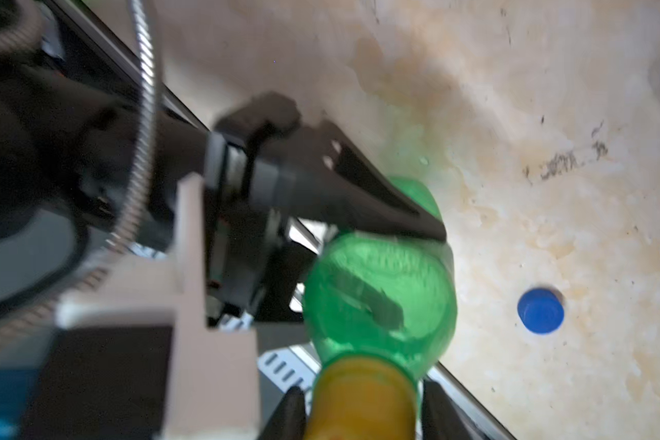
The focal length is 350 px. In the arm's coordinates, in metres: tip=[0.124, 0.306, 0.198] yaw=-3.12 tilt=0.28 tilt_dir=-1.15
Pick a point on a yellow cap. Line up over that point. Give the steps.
Yellow cap: pixel (359, 438)
Where the gripper would land: (367, 409)
Gap right in the picture ≈ 0.000 m
Gap up in the picture ≈ 0.005 m (as if seen from straight overhead; perspective puts the point's pixel below the landing spot)
Picture right, in the arm's axes = (cos(yaw), sin(yaw)) = (cos(-3.12), sin(-3.12)) = (-1.000, -0.022)
Picture up, in the arm's axes = (-sin(yaw), cos(yaw)) = (0.022, -1.000)
Move = gap right × picture right + gap up × picture up = 0.000 × (-1.000, -0.022) + 0.005 × (0.022, -1.000) = (0.000, -0.005) m
Goal = tip + move = (0.124, 0.306) + (0.000, -0.005) = (0.124, 0.301) m
Distance to move = √(0.000² + (-0.005)²) = 0.005 m
Lined up before the move (within 0.02 m)? 0.005 < 0.02, so yes
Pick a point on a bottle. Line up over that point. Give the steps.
Bottle: pixel (380, 297)
Where the gripper would land: (367, 409)
Gap right in the picture ≈ 0.001 m
Gap up in the picture ≈ 0.015 m
Picture right, in the arm's axes = (cos(yaw), sin(yaw)) = (cos(-3.12), sin(-3.12)) = (-1.000, -0.022)
Picture up, in the arm's axes = (-sin(yaw), cos(yaw)) = (0.022, -1.000)
Move = gap right × picture right + gap up × picture up = 0.001 × (-1.000, -0.022) + 0.015 × (0.022, -1.000) = (-0.001, -0.015) m
Goal = tip + move = (0.124, 0.306) + (-0.001, -0.015) = (0.123, 0.291) m
Distance to move = √((-0.001)² + (-0.015)²) = 0.015 m
Lined up before the move (within 0.02 m)? 0.015 < 0.02, so yes
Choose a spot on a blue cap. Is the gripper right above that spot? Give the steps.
Blue cap: pixel (541, 308)
Where the gripper would land: (367, 409)
Gap right in the picture ≈ 0.118 m
Gap up in the picture ≈ -0.055 m (as if seen from straight overhead; perspective puts the point's pixel above the landing spot)
Picture right, in the arm's axes = (cos(yaw), sin(yaw)) = (cos(-3.12), sin(-3.12)) = (-1.000, -0.022)
Picture up, in the arm's axes = (-sin(yaw), cos(yaw)) = (0.022, -1.000)
Move = gap right × picture right + gap up × picture up = 0.118 × (-1.000, -0.022) + (-0.055) × (0.022, -1.000) = (-0.119, 0.052) m
Goal = tip + move = (0.124, 0.306) + (-0.119, 0.052) = (0.005, 0.358) m
Distance to move = √((-0.119)² + 0.052²) = 0.130 m
Lined up (within 0.02 m)? 0.130 ≥ 0.02, so no
